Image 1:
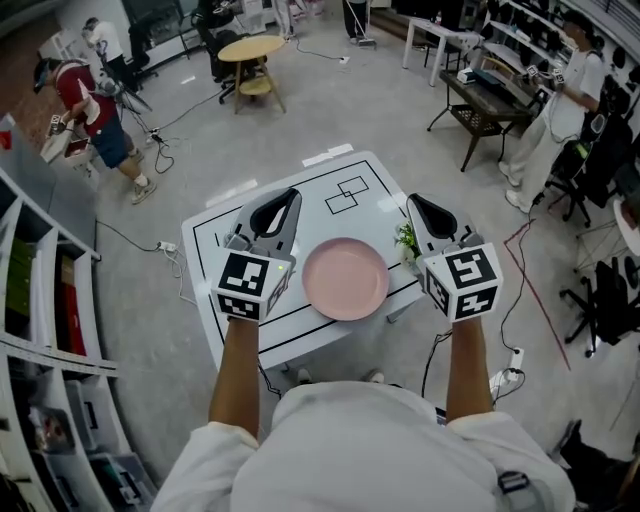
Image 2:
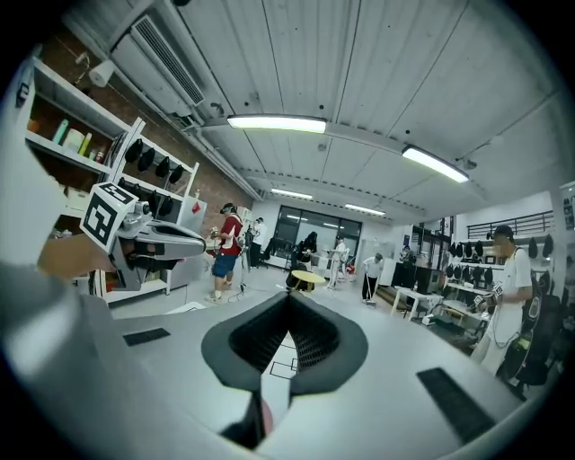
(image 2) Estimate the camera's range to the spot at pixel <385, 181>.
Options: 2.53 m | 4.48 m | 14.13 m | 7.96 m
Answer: 2.53 m
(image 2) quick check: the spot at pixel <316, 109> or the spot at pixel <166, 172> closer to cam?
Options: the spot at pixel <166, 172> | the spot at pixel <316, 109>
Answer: the spot at pixel <166, 172>
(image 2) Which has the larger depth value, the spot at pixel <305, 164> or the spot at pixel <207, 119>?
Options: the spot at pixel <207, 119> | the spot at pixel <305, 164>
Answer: the spot at pixel <305, 164>
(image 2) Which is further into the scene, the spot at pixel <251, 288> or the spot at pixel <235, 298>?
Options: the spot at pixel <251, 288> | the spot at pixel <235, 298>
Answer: the spot at pixel <251, 288>
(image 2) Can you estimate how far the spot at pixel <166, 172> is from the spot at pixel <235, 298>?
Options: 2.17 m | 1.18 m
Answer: 2.17 m
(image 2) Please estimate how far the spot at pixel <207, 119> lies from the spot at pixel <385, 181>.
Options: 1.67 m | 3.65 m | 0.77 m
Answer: 3.65 m
